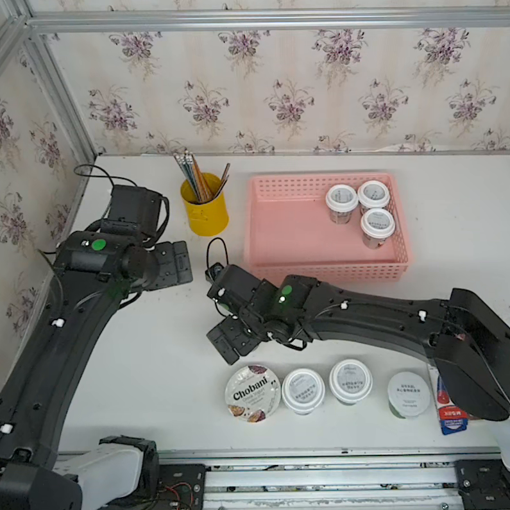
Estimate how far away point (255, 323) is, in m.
0.685
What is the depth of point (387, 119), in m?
1.204
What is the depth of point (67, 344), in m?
0.449
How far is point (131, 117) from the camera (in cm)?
117.5
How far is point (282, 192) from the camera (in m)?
1.112
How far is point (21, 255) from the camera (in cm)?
97.8
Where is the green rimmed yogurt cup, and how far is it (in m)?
(407, 394), 0.789 m
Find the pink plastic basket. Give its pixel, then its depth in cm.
(290, 231), 110.3 cm
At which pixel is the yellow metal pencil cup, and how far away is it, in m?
(210, 216), 1.002 m
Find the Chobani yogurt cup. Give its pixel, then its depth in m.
(253, 392), 0.799 m
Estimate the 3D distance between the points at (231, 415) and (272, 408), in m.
0.068
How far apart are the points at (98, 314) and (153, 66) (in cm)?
73.5
